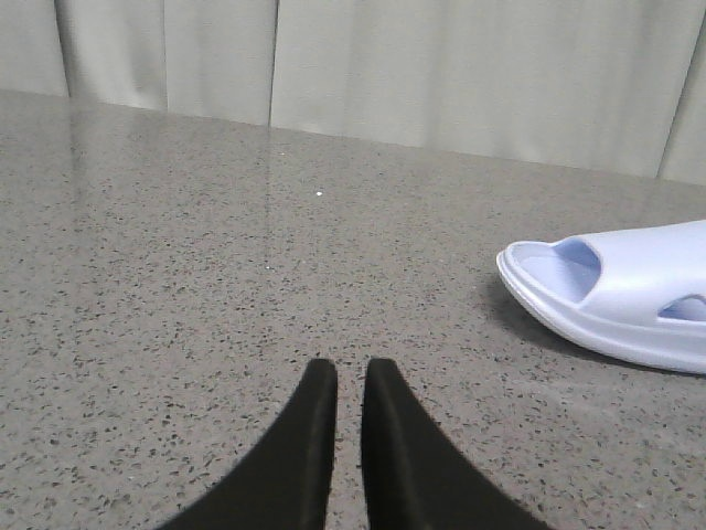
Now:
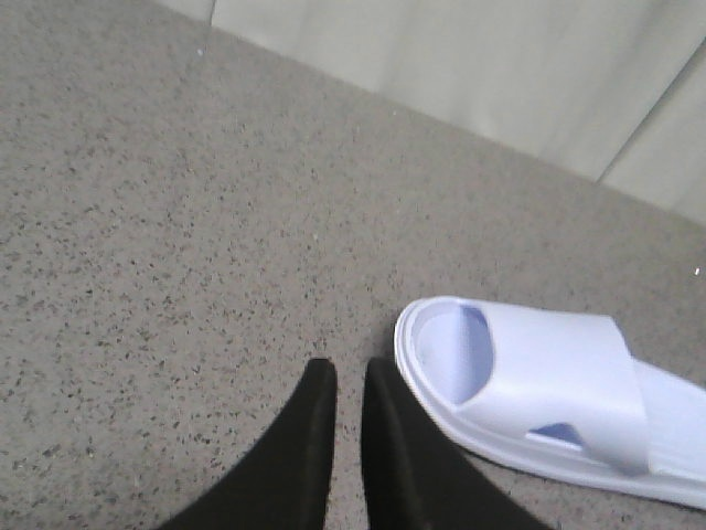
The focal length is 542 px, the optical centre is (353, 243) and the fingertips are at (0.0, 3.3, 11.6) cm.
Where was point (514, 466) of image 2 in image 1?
[659, 364]
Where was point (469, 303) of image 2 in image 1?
[561, 242]
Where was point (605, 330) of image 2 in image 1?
out of view
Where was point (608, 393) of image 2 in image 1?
out of view
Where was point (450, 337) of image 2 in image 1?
[553, 270]
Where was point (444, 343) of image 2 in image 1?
[547, 274]
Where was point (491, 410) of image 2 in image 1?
[613, 297]
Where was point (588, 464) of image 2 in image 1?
out of view
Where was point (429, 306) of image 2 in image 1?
[523, 244]
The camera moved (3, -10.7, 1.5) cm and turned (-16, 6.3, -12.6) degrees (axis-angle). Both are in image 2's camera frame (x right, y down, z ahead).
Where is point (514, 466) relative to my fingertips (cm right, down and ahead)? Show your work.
Match in image 1: (659, 364)
Lens distortion: small
With the camera's turn undone = (659, 364) rotated by (16, -6.3, 12.6) degrees = (561, 261)
Disparity in y = 261 - 466 = -205 px
Pixels from centre = 261 - 243 = 18 px
Depth = (focal length * move down - pixels from centre * move ahead) / disparity = (542 * (-10.7) - 18 * 1.5) / (-205) = (-5799.4 - 27) / (-205) = -5826.4 / (-205) = 28.4 cm
Right of the camera ≈ 8.3 cm
Down from the camera ≈ 11.6 cm
Offset = (right, down, depth) - fingertips = (8.3, 11.6, 28.4) - (0.0, 3.3, 11.6) = (8.3, 8.3, 16.8) cm
Would the fingertips close on that exact spot? no
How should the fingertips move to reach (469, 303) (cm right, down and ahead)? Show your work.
Match in image 1: (561, 242)
Lens distortion: small
With the camera's turn undone = (561, 242) rotated by (16, -6.3, 12.6) degrees = (512, 130)
Disparity in y = 130 - 303 = -173 px
Pixels from centre = 130 - 243 = -113 px
Depth = (focal length * move down - pixels from centre * move ahead) / disparity = (542 * (-10.7) - (-113) * 1.5) / (-173) = (-5799.4 - (-169.5)) / (-173) = -5629.9 / (-173) = 32.5 cm
Right of the camera = (x - centre x) * depth / focal length = (469 - 353) * 32.5 / 542 = 7.0 cm
Down from the camera = (y - centre y) * depth / focal length = (303 - 243) * 32.5 / 542 = 3.6 cm
Offset = (right, down, depth) - fingertips = (7.0, 3.6, 32.5) - (0.0, 3.3, 11.6) = (7.0, 0.3, 20.9) cm
Would the fingertips close on that exact spot? no
